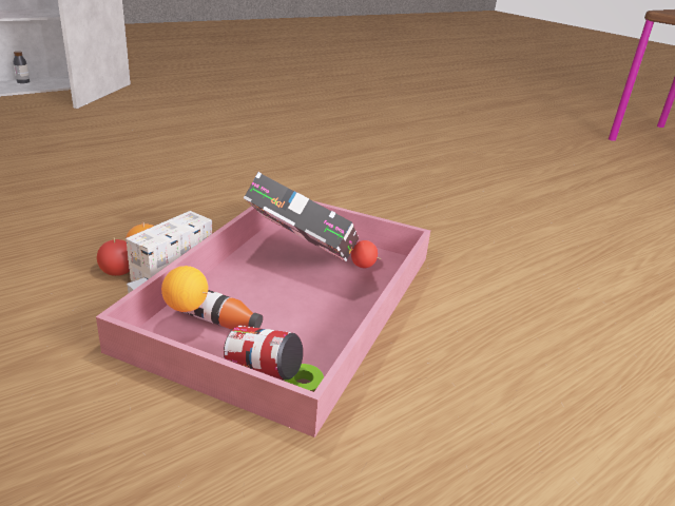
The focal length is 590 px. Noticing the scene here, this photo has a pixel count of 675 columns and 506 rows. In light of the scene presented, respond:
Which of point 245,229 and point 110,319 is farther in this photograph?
point 245,229

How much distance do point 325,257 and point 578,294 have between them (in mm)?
552

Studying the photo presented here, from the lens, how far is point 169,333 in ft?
3.416

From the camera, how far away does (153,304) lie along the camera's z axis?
1.072 m

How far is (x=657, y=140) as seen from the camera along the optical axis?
2310mm

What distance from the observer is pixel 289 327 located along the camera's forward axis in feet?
3.562

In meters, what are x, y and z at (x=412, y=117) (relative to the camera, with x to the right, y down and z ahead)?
(0.298, -0.538, 2.338)

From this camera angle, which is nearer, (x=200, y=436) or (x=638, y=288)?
(x=200, y=436)

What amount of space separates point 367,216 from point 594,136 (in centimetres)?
137.2

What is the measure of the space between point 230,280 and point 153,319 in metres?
0.189

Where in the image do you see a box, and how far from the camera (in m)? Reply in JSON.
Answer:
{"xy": [302, 216], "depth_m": 1.123}

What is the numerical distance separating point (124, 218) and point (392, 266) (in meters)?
0.655

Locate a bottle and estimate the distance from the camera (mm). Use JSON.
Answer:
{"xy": [226, 312], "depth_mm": 1036}

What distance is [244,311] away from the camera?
1.042m

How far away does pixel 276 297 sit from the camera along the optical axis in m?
1.166

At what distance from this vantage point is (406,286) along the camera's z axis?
1.222 meters

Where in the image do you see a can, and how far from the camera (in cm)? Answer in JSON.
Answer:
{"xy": [265, 351], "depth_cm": 89.8}

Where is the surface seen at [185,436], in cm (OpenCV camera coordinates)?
(-22.1, 26.6, 84.5)

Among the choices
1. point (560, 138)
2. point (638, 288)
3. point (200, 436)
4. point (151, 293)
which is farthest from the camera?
point (560, 138)

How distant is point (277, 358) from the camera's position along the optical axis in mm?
887
